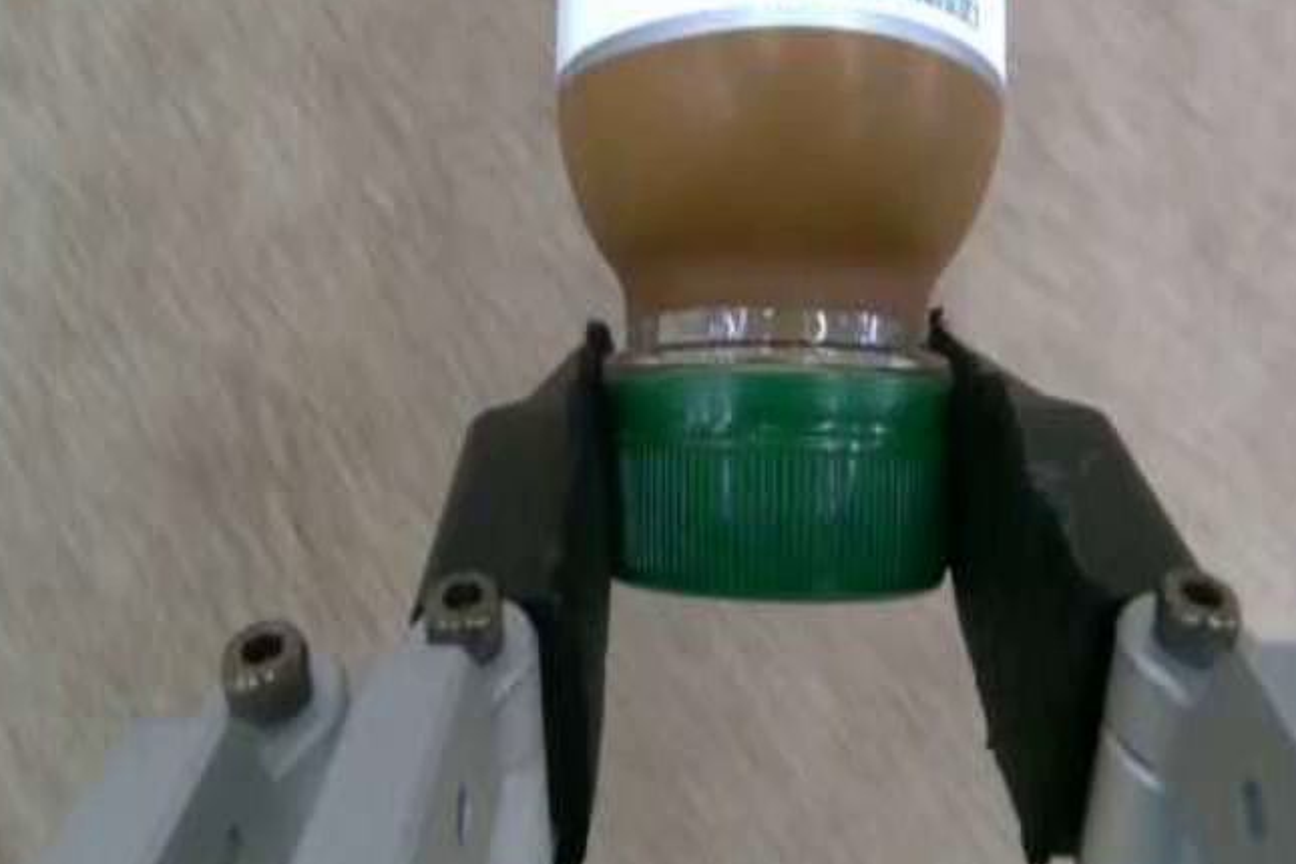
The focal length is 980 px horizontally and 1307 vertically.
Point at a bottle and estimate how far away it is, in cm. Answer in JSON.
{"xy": [780, 7], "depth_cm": 10.4}
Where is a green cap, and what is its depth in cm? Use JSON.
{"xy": [774, 479], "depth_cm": 10.9}
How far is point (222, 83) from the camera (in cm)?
20.7
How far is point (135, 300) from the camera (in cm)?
20.2
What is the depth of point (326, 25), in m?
0.209
